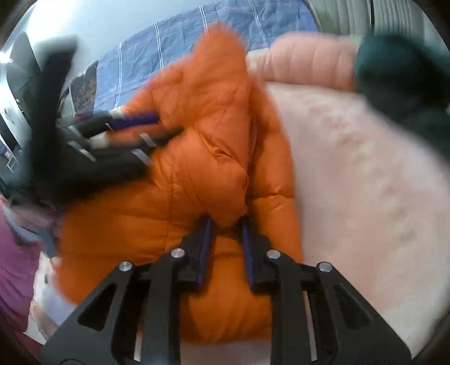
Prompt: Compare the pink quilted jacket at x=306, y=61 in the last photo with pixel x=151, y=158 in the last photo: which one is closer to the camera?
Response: Pixel x=151, y=158 in the last photo.

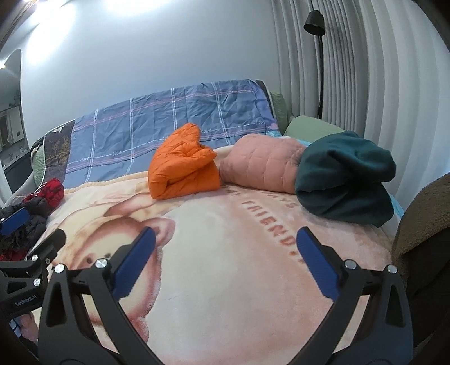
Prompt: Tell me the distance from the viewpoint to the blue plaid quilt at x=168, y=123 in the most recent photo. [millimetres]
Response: Approx. 1051 mm.

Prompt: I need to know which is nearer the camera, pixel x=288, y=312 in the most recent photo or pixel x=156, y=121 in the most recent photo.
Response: Pixel x=288, y=312 in the most recent photo.

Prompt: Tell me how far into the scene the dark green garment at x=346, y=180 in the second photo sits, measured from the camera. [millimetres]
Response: Approx. 295 mm.

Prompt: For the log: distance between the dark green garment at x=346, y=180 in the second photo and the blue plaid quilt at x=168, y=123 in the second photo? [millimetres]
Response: Approx. 1040 mm.

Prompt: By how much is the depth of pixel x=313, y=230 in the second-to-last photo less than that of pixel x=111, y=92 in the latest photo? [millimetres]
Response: 900 mm.

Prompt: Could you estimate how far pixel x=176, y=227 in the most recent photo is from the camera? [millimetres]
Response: Approx. 359 mm.

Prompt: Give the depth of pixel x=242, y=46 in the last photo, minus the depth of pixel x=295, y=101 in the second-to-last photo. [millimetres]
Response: 918 mm.

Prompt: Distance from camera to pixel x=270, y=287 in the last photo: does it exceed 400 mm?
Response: No.

